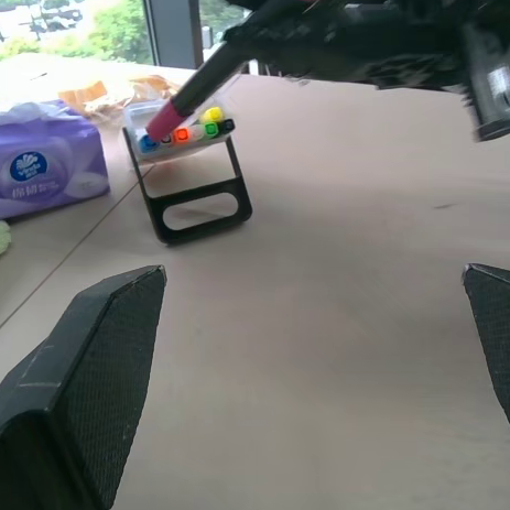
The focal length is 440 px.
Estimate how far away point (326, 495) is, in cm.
18.5
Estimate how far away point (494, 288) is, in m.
0.09
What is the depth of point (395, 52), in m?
0.19
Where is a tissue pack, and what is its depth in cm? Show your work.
Location: (26, 158)
Edge pixels: (5, 110), (23, 214)
Span in the image = √((23 − 5)² + (214 − 110)²) = 106 px
Actual span ≈ 7.9 cm
Distance from the camera = focal length × actual span ÷ span in the image = 440 × 7.9 ÷ 106 = 32.8 cm
